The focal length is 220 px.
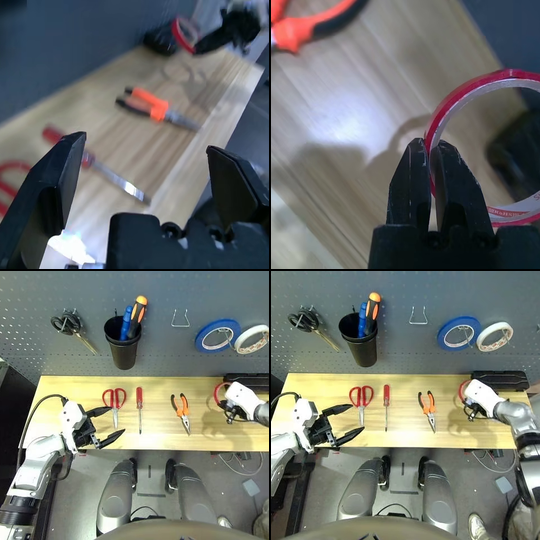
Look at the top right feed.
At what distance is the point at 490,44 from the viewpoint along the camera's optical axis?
22.5 centimetres

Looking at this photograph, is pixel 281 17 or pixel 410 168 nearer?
pixel 410 168

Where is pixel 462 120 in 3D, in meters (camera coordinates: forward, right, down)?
(0.213, 0.055, -0.014)

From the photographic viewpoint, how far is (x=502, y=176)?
0.699ft

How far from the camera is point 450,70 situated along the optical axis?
21.4 centimetres

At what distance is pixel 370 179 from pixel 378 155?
0.068ft

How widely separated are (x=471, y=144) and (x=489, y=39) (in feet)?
0.357

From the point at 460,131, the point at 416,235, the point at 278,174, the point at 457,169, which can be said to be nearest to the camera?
the point at 416,235

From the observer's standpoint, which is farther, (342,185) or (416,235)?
(342,185)

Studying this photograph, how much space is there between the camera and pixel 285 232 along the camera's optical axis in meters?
0.162

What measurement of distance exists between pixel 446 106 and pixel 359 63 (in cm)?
10.8

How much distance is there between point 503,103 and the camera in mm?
228

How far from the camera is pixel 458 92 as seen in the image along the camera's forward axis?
0.112 m

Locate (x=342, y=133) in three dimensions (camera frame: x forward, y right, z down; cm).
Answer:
(18.0, -5.1, -0.1)

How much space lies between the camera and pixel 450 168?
3.77 inches

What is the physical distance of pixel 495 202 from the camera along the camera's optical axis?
8.46 inches

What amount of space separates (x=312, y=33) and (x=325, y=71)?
2.9 cm

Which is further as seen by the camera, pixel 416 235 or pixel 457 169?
pixel 457 169

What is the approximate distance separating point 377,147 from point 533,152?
136mm

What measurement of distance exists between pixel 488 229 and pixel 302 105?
15.8cm

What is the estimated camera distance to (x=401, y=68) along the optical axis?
0.200 m

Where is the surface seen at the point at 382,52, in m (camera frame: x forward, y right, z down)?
(0.196, -0.021, -0.073)

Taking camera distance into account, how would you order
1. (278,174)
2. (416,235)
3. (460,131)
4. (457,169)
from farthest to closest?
(460,131)
(278,174)
(457,169)
(416,235)
